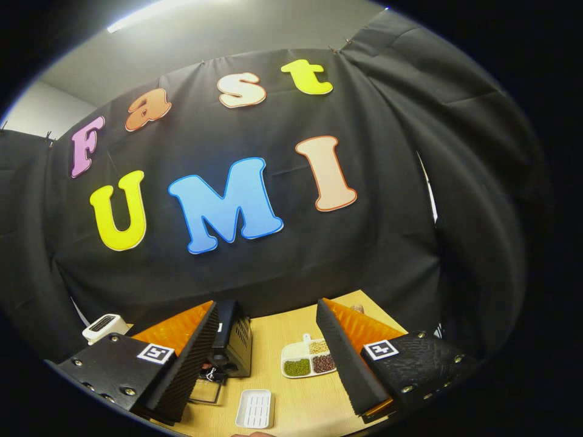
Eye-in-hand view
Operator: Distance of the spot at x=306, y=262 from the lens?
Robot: 0.675 metres.
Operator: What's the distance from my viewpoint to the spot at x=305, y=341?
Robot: 0.462 metres.
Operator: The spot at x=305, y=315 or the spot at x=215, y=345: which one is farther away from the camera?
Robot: The spot at x=305, y=315.
